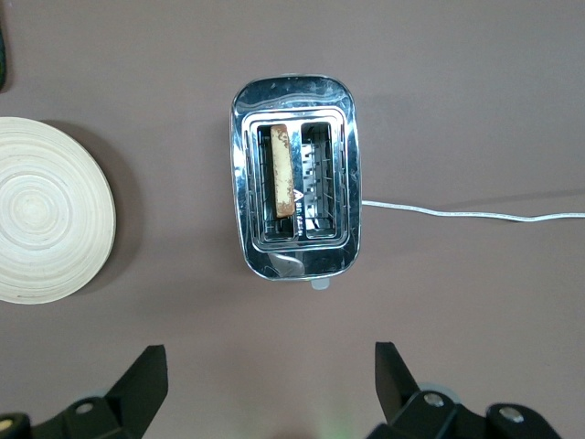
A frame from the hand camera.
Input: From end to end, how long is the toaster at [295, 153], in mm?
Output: It's about 245 mm long.
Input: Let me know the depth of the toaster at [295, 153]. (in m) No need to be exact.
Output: That's 0.42 m.
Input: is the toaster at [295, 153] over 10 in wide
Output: No.
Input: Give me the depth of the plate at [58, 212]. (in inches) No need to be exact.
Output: I'd say 23 in.
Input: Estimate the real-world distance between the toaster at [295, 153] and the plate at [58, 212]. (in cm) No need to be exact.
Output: About 44 cm, straight-line.
